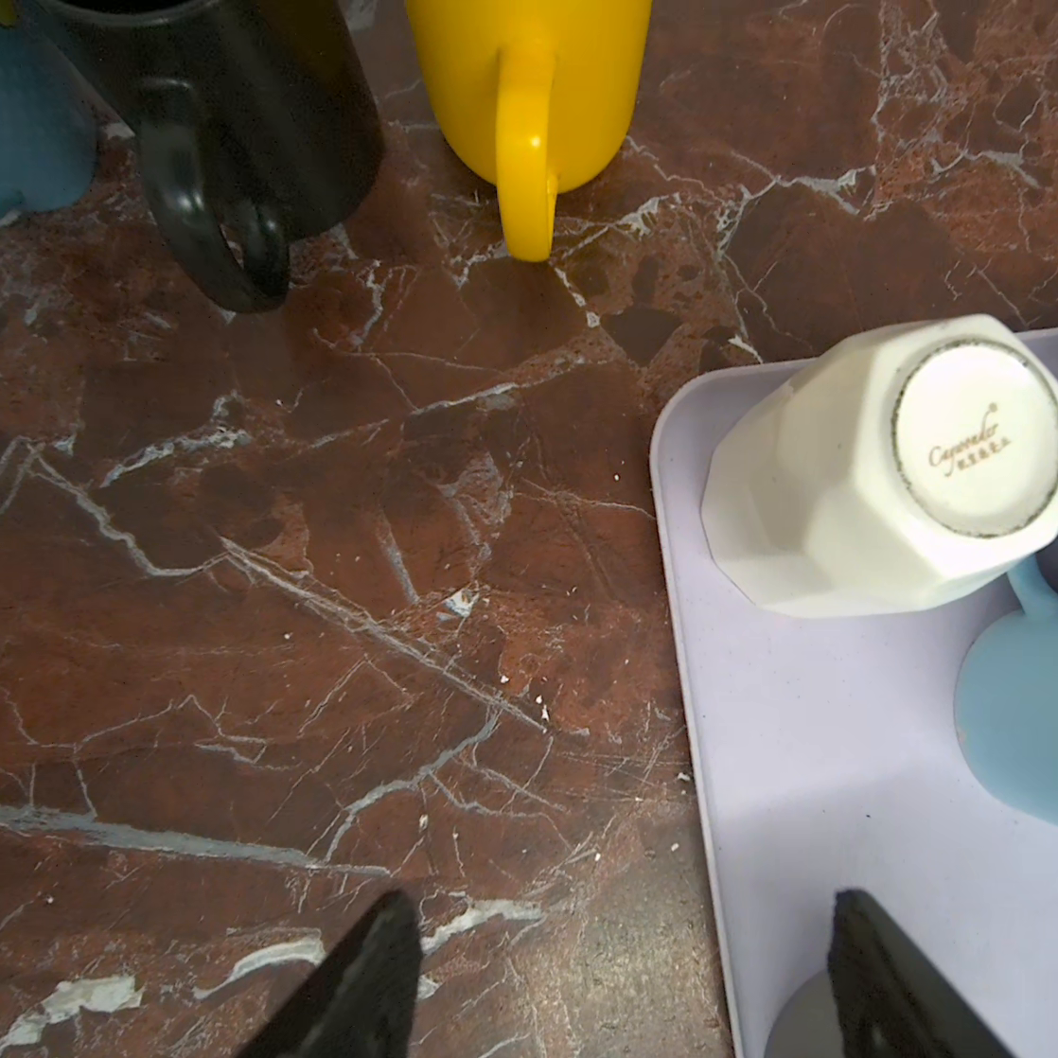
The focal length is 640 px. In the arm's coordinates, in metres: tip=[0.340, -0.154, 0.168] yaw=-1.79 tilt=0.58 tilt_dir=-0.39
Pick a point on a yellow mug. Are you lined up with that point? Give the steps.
Yellow mug: at (530, 68)
Where the gripper would land: (574, 748)
Error right in the image ≈ -0.016 m
Error up in the image ≈ 0.193 m
Image right, in the arm's axes = (cos(yaw), sin(yaw)) = (cos(-1.79), sin(-1.79)) = (-0.217, -0.976)
Image up, in the arm's axes = (-sin(yaw), cos(yaw)) = (0.976, -0.217)
Move = error right × image right + error up × image up = -0.016 × (-0.217, -0.976) + 0.193 × (0.976, -0.217) = (0.192, -0.026) m
Target = tip + move = (0.340, -0.154) + (0.192, -0.026) = (0.532, -0.180) m
Length of the move = √(0.192² + (-0.026)²) = 0.194 m
Lined up (within 0.02 m)? 0.194 ≥ 0.02, so no
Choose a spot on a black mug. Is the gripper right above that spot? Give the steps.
Black mug: at (234, 84)
Where the gripper would land: (574, 748)
Error right in the image ≈ -0.100 m
Error up in the image ≈ 0.188 m
Image right, in the arm's axes = (cos(yaw), sin(yaw)) = (cos(-1.79), sin(-1.79)) = (-0.217, -0.976)
Image up, in the arm's axes = (-sin(yaw), cos(yaw)) = (0.976, -0.217)
Move = error right × image right + error up × image up = -0.100 × (-0.217, -0.976) + 0.188 × (0.976, -0.217) = (0.205, 0.057) m
Target = tip + move = (0.340, -0.154) + (0.205, 0.057) = (0.545, -0.097) m
Length of the move = √(0.205² + 0.057²) = 0.213 m
Lined up (within 0.02 m)? 0.213 ≥ 0.02, so no
